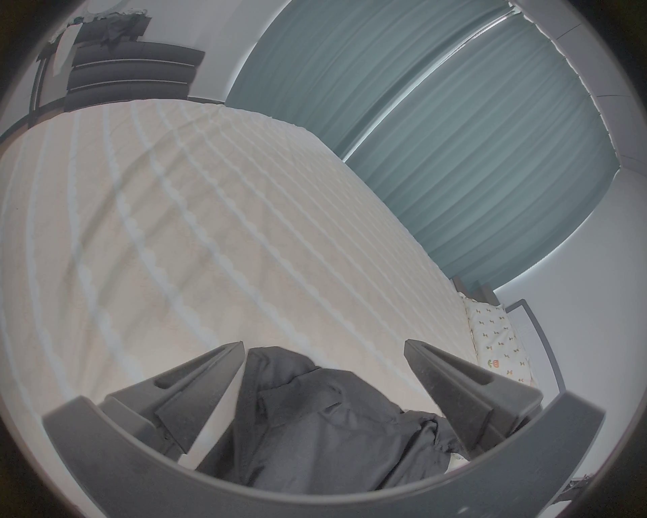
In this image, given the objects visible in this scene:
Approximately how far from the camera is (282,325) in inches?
8.29

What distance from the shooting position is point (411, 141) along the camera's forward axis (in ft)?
3.446

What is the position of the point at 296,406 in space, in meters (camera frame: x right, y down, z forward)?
(-0.029, 0.158, 0.152)

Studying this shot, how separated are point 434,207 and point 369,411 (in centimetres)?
143.4

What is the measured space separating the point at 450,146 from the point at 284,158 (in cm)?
123.8

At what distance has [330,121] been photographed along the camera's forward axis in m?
1.187

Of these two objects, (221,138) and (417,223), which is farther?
(417,223)

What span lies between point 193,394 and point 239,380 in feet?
0.414

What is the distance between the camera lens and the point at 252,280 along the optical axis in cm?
22.1

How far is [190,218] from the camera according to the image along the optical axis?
20.5 cm

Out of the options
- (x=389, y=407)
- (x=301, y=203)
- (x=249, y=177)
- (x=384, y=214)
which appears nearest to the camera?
(x=389, y=407)

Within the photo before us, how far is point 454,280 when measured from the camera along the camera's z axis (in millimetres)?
1375

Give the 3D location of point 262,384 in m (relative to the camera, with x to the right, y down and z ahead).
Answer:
(-0.061, 0.127, 0.148)

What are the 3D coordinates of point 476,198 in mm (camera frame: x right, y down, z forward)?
(1176, -458, 1027)

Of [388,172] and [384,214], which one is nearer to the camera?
[384,214]

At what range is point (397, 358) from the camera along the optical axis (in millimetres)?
307

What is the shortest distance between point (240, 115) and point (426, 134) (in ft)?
3.991

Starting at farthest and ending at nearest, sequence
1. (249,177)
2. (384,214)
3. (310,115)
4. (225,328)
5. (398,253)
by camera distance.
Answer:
(310,115) > (384,214) > (398,253) > (249,177) > (225,328)

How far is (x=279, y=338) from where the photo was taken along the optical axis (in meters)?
0.199

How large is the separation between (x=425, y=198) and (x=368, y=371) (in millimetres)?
1365

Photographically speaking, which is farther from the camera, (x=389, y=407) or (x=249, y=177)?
(x=249, y=177)

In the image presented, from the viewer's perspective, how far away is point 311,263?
310mm

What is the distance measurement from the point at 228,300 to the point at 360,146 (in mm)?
1435
